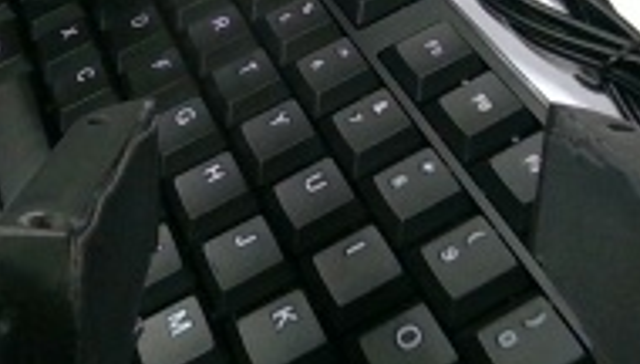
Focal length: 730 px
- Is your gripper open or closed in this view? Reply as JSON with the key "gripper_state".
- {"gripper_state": "open"}
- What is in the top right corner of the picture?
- It is a bundle of black cable lying on a white surface.
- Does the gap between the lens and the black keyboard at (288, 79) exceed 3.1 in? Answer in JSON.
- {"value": true}
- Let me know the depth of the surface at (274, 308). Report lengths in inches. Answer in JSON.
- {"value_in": 5.7}
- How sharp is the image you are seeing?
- The image is somewhat soft and low in resolution, though many of the larger markings can still be read.
